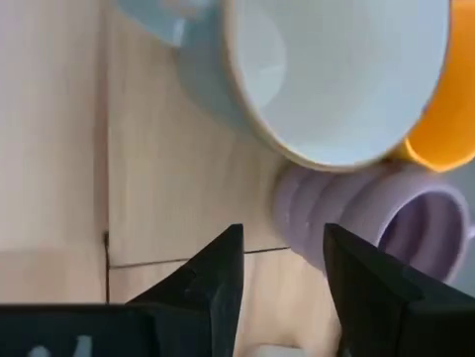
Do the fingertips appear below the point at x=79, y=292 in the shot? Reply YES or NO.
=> NO.
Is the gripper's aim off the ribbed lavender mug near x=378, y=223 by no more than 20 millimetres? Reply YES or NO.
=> NO
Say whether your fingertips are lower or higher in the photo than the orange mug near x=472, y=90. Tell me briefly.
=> The fingertips are lower in the photo.
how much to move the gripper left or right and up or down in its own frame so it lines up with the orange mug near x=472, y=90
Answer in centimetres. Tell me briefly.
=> Move 12.0 centimetres to the right and 3.9 centimetres up.
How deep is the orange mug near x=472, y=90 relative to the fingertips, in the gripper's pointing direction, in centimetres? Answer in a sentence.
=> Along the gripper's pointing direction, the orange mug near x=472, y=90 lies ahead of the fingertips by 10.6 centimetres.
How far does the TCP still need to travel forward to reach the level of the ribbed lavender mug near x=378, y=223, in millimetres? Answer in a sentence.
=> In the pointing direction, the distance still to close between the jaws and the ribbed lavender mug near x=378, y=223 is 52 millimetres.
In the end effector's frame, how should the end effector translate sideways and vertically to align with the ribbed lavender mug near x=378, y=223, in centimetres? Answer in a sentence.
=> Move the gripper 5.2 centimetres to the right and 2.3 centimetres down.
